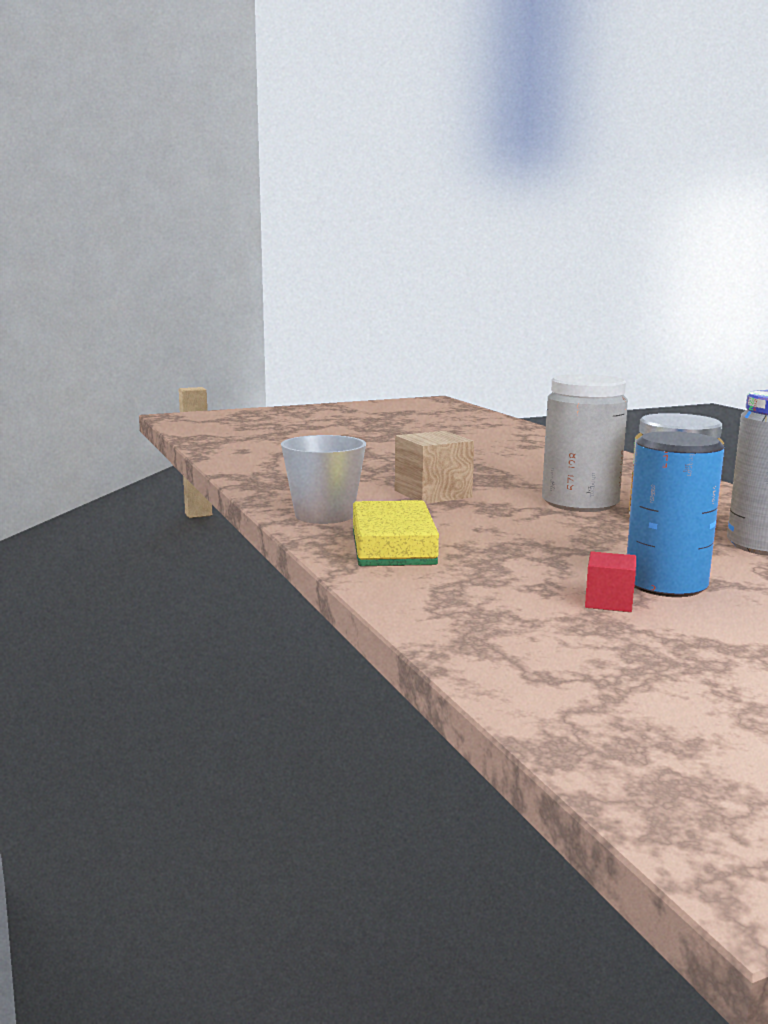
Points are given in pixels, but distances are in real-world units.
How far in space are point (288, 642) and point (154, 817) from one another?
2.815 ft

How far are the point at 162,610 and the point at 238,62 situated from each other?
11.538 feet

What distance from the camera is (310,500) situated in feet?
2.970

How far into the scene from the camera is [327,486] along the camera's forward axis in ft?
2.943

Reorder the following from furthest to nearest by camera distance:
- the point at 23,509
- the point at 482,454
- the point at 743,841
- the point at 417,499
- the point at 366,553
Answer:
the point at 23,509 > the point at 482,454 > the point at 417,499 > the point at 366,553 > the point at 743,841

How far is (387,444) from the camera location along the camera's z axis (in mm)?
1284

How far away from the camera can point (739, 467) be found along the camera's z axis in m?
0.832

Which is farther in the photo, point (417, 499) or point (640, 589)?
point (417, 499)

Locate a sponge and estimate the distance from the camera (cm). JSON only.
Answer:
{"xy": [394, 533], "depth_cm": 78.8}

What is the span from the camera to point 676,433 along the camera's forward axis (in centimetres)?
74.2

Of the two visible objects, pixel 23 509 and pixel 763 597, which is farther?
pixel 23 509

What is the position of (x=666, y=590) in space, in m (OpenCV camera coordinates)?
(0.222, 0.062, 0.724)

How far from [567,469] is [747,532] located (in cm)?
19.4

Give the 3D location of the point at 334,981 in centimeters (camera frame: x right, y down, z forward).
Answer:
(-7.6, 72.1, 141.5)

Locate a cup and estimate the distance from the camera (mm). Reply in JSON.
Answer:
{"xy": [323, 476], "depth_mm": 892}

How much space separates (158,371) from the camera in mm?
4501

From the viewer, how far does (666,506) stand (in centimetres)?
70.7

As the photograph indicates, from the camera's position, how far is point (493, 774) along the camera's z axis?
1.703ft

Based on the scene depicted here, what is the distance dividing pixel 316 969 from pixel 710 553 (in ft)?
3.442
